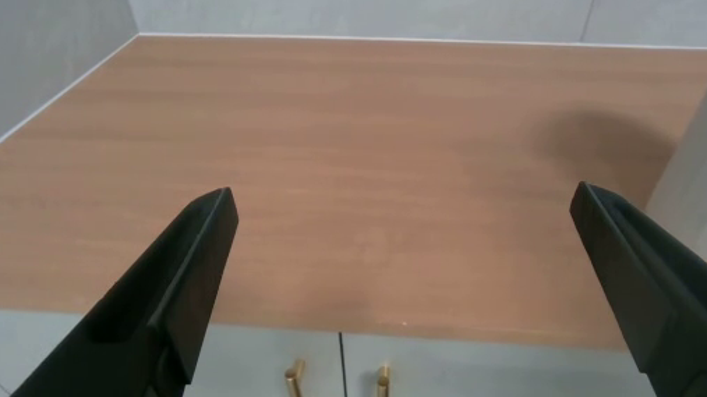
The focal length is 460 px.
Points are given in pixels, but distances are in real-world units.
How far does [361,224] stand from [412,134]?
0.18m

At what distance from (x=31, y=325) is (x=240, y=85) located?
0.42 metres

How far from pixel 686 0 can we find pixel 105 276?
0.93 meters

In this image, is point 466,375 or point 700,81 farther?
point 700,81

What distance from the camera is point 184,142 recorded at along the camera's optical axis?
0.56 meters

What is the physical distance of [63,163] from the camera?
1.727 ft

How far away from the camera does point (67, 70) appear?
0.69m

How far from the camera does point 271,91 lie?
672 millimetres

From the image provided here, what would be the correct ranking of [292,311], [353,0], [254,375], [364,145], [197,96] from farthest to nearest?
[353,0]
[197,96]
[364,145]
[254,375]
[292,311]

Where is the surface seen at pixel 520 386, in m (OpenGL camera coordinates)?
(0.155, -0.174, -0.403)

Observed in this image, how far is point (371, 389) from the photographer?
16.90 inches

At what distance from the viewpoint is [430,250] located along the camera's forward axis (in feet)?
1.34

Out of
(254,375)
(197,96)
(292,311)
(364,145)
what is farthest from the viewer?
(197,96)

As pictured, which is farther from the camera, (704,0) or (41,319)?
(704,0)

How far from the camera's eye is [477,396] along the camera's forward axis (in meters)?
0.42

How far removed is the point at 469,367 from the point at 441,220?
13.7 centimetres

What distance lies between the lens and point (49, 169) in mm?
517

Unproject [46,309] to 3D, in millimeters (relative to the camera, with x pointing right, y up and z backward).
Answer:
(-246, -90, -367)

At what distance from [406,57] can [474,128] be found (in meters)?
0.25

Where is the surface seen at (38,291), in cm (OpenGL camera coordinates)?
(-26.0, -7.7, -37.9)

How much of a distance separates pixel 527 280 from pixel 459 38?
0.57 m

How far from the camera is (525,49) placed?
0.80m

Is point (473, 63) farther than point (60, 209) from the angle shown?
Yes
